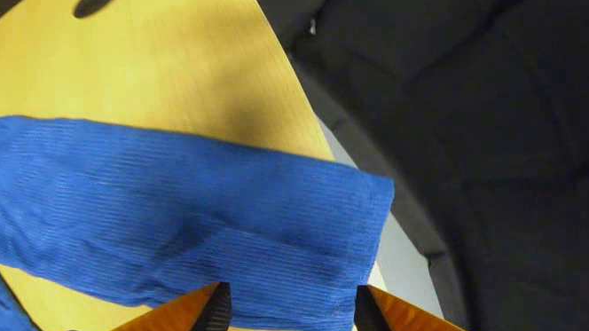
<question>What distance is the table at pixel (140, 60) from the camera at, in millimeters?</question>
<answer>194</answer>
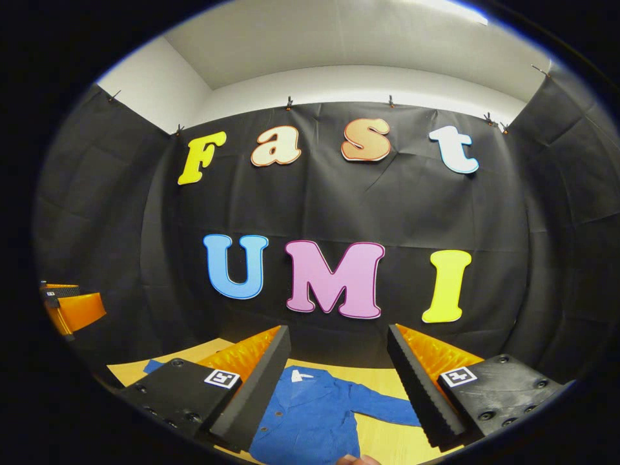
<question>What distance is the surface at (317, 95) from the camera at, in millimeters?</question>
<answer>843</answer>
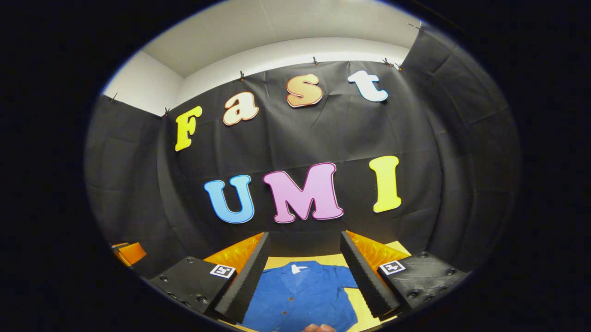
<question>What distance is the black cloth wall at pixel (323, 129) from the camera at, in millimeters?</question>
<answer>672</answer>
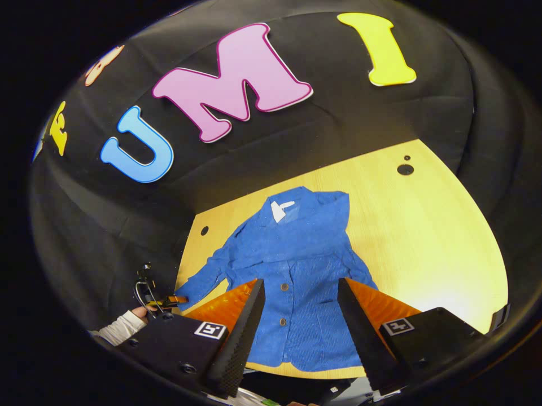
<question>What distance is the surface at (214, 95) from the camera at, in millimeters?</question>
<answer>362</answer>
